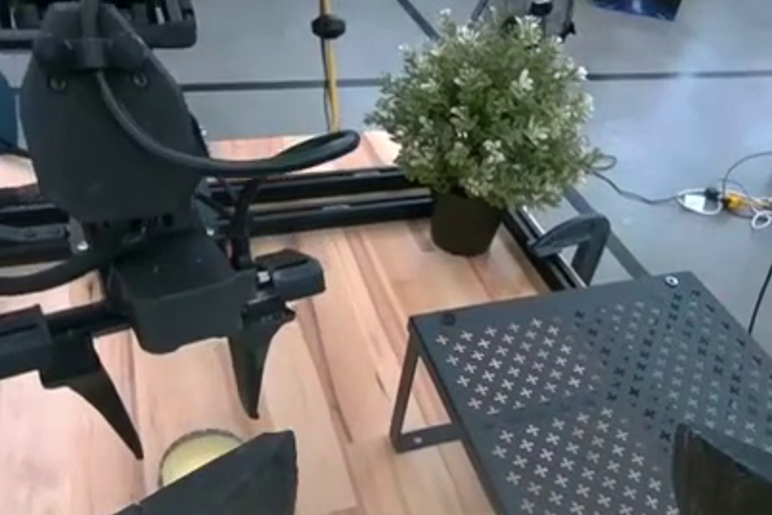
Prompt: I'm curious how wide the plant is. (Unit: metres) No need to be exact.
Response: About 0.16m.

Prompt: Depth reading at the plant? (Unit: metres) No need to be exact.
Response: About 0.50m.

